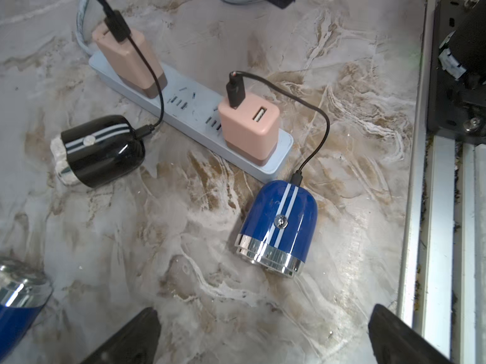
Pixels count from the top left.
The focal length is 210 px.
If I stand where the camera is, which way do I move my hand to go from the blue electric shaver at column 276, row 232 to the grey power strip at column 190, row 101, right or left?
Left

To shift the view from the grey power strip toward the blue electric shaver, should the camera pan left or right?
Right

